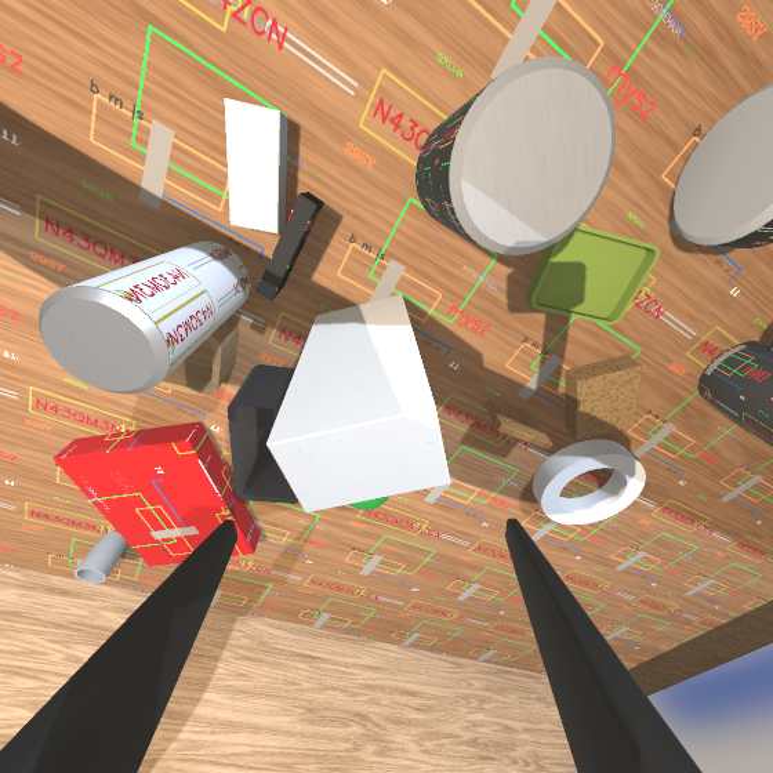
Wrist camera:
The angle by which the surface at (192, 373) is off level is 90 degrees.
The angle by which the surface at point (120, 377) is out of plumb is 90 degrees.
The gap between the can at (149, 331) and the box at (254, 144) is 2.1 cm.
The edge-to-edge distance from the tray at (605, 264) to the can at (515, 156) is 5.0 cm.
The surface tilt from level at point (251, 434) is 87 degrees.
